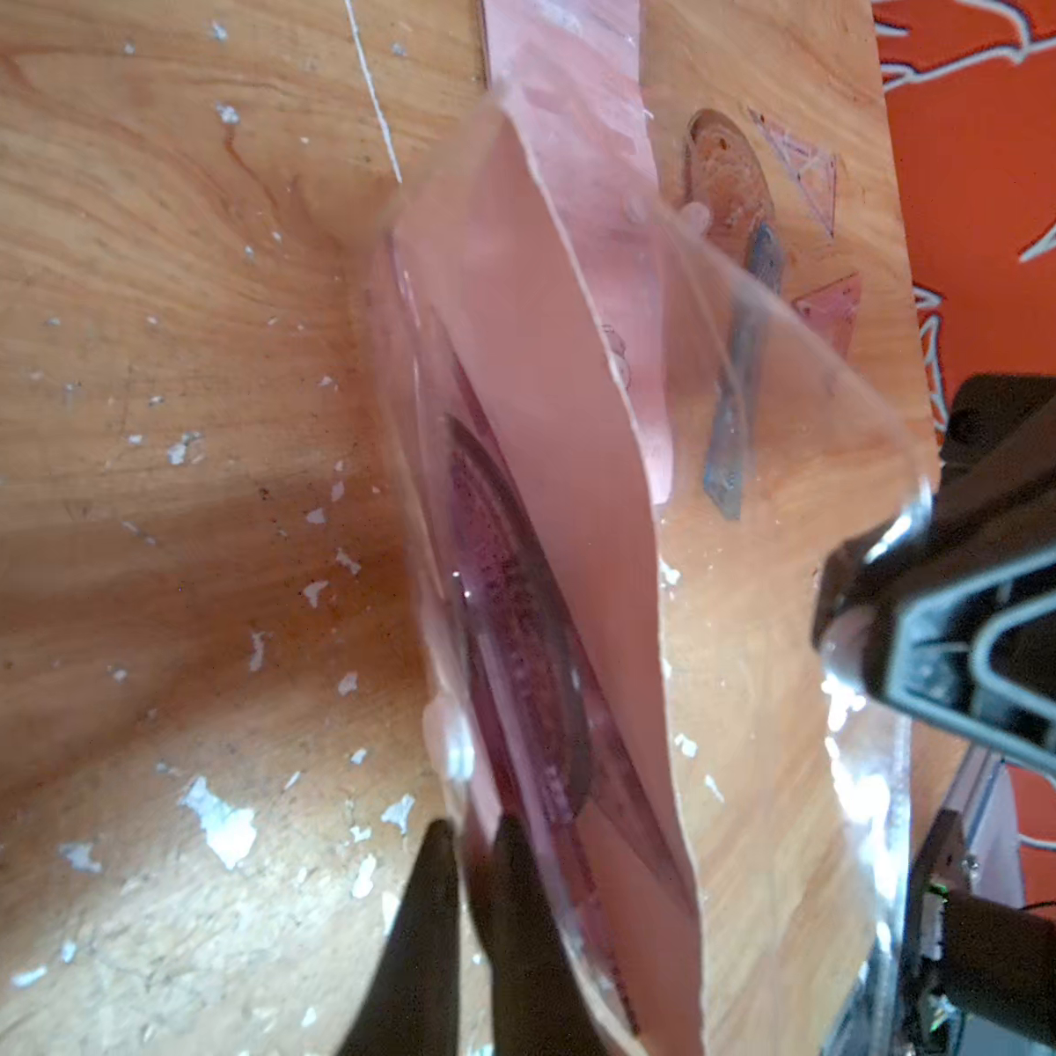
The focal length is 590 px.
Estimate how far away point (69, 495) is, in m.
0.112
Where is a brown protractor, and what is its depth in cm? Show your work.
Pixel: (726, 173)
Edge pixels: (692, 119), (753, 235)
Size in the image = √((753 − 692)² + (235 − 119)²) = 131 px
True size ≈ 6.5 cm
Distance = focal length × true size ÷ size in the image = 590 × 6.5 ÷ 131 = 29.3 cm
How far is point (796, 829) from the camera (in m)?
0.291
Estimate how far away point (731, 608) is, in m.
0.269
